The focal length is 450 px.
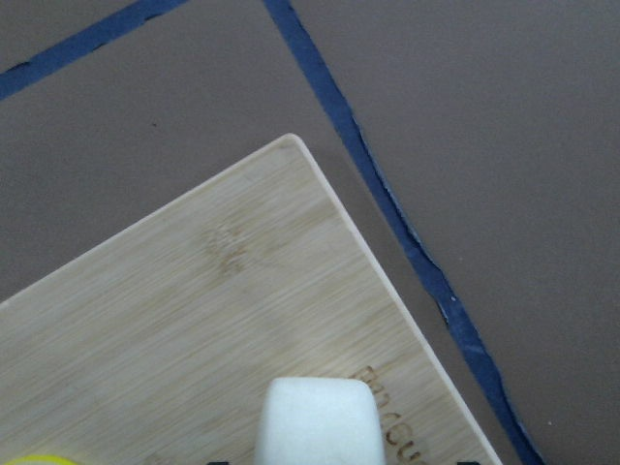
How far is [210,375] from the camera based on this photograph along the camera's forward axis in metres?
0.158

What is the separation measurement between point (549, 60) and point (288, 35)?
4.16 inches

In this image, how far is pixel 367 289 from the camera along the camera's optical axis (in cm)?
15.9

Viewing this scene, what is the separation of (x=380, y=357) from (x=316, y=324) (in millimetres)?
25

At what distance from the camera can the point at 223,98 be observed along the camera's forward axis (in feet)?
0.586

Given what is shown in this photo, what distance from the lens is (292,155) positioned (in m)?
0.161

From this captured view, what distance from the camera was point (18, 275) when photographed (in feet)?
0.567

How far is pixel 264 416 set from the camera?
0.418 feet

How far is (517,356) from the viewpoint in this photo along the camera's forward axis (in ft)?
0.569

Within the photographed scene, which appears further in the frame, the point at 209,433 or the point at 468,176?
the point at 468,176

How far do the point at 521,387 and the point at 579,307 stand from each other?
38mm

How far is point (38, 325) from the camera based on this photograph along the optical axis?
0.522ft

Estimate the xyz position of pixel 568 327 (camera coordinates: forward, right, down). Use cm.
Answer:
(17.4, 10.0, 3.6)

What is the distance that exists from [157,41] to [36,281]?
0.105 metres

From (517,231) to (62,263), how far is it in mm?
177

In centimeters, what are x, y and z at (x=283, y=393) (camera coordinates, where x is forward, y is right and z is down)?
(13.4, -0.8, 4.7)

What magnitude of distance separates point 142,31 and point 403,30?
105 millimetres

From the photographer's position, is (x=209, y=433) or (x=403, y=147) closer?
(x=209, y=433)

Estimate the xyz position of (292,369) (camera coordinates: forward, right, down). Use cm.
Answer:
(15.8, -0.6, 4.7)

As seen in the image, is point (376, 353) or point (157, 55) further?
point (157, 55)

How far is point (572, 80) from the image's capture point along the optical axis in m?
0.180
